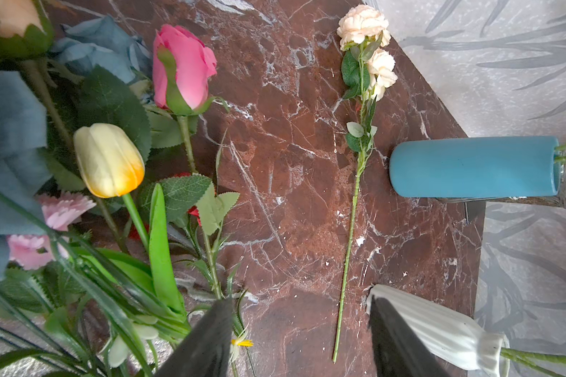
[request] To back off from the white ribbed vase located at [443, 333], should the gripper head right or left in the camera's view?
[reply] left
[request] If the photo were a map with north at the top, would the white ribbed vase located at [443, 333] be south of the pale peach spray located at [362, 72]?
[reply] yes
